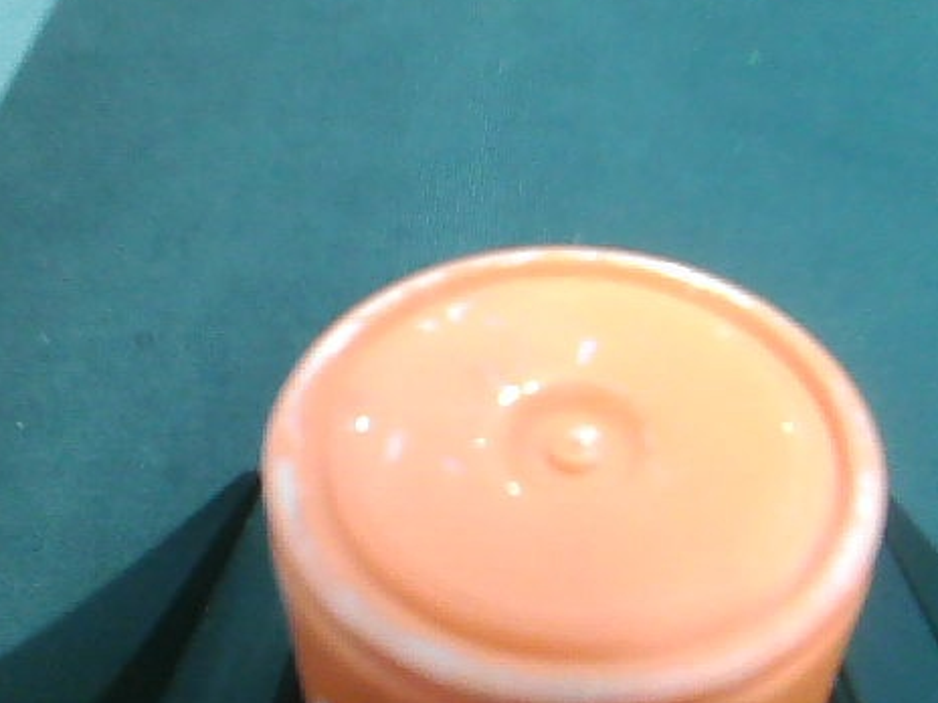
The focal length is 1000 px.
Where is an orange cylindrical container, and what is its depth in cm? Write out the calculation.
Pixel: (575, 485)
Edges: (267, 512), (884, 512)
Size in pixels = 884 − 267 = 617 px
True size ≈ 4.6 cm
Distance = focal length × true size ÷ size in pixels = 1000 × 4.6 ÷ 617 = 7.5 cm
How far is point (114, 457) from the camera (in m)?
0.419
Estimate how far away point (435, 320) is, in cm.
8.9
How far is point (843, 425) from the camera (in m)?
0.082
